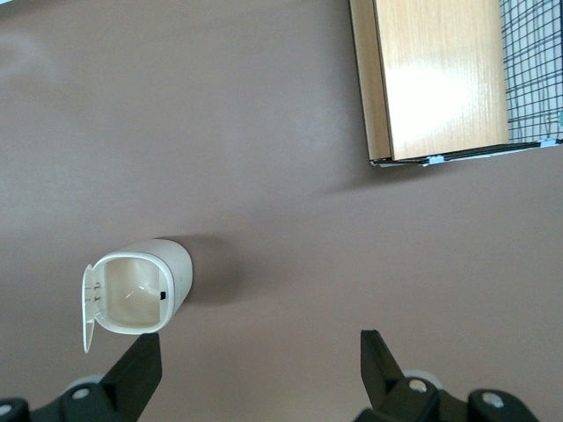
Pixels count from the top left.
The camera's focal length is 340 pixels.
pixel of the trash can: (136, 294)
